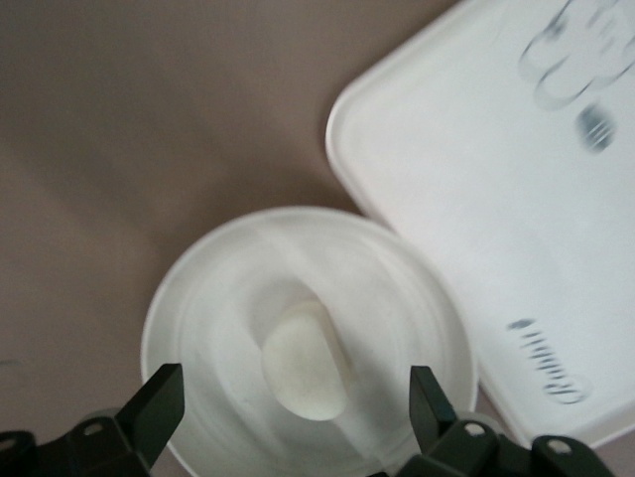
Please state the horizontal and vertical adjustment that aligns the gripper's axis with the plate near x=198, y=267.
left 0.06 m, up 0.04 m

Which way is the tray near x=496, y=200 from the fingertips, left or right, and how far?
right 0.12 m

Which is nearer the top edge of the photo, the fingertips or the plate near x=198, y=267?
the plate near x=198, y=267

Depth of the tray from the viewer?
roughly 0.23 m

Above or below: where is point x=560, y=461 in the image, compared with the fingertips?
below

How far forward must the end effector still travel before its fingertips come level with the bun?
roughly 0.06 m

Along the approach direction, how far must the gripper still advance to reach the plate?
roughly 0.06 m

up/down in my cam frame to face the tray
up

